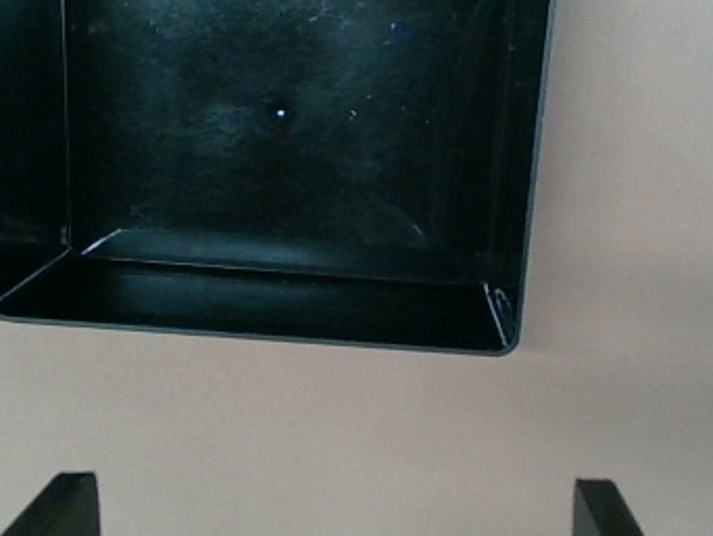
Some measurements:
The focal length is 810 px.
From where the camera sits, does pixel (522, 161) lie nearer than pixel (96, 451)? -> yes
Farther one, pixel (3, 130) or pixel (326, 447)? -> pixel (326, 447)
Where along the depth axis is pixel (128, 370), counting from the camera in cm? No need to be exact. -> 61 cm
How far is pixel (388, 509) to pixel (3, 130) in cm? No need to be exact. -> 38 cm
How much distance separates the camera from pixel (388, 509) in cm? No need to be exact. -> 63 cm
Give the depth of pixel (528, 295) relative to the camera. Answer in cm. No need to be exact. -> 57 cm
